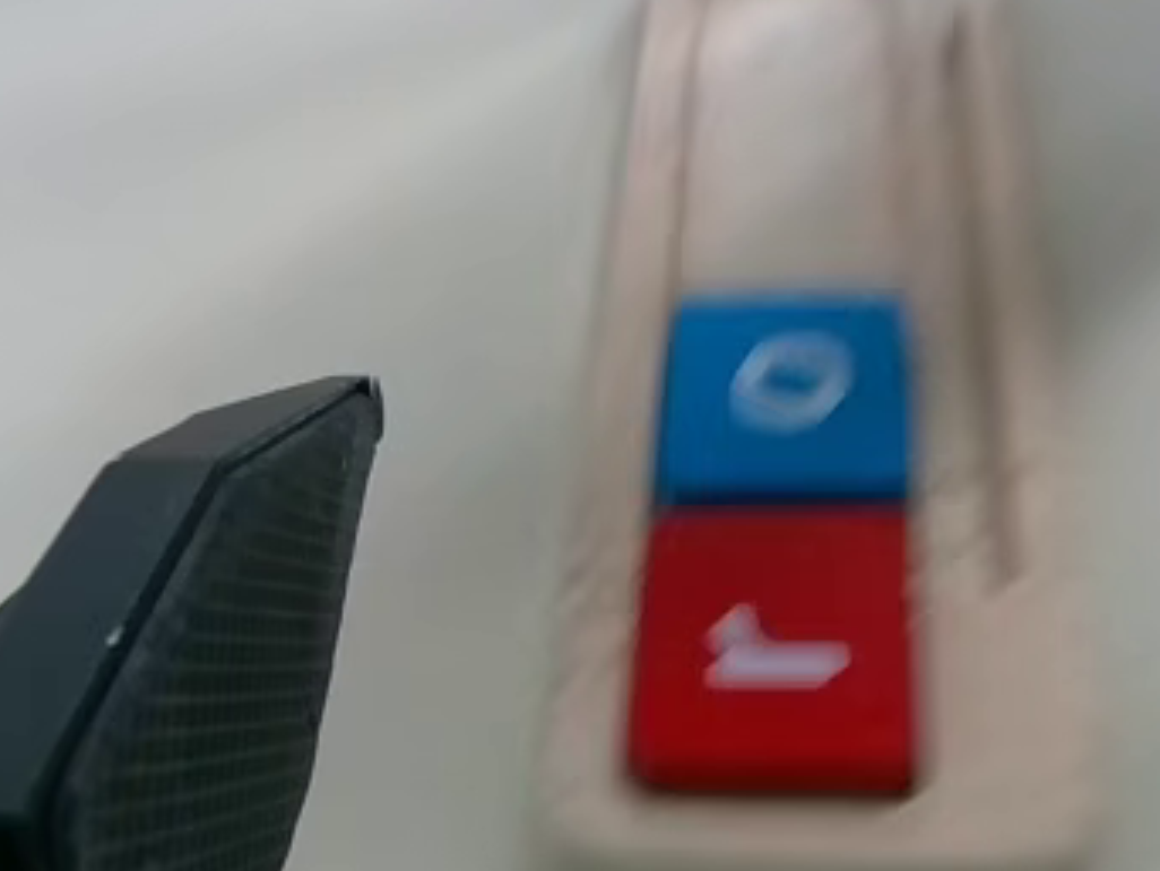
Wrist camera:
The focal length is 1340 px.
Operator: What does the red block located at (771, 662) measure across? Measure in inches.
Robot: About 1.1 inches, judging by the image.
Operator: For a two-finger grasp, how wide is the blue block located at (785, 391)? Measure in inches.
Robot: Looks like 1.2 inches.
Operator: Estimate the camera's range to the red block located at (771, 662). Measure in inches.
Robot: Around 5.5 inches.
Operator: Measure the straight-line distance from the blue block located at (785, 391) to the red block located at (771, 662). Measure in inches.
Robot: 1.4 inches or so.
